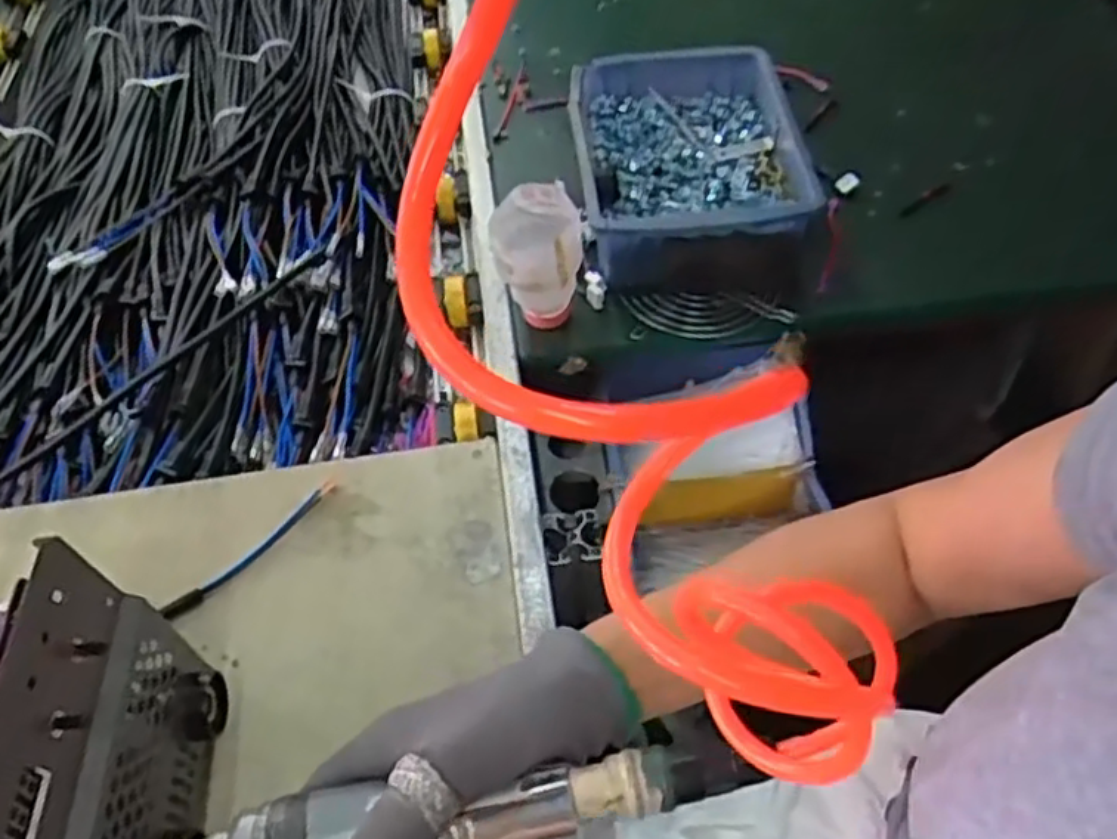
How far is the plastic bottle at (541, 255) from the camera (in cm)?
69.2
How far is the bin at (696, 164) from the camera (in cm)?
77.6
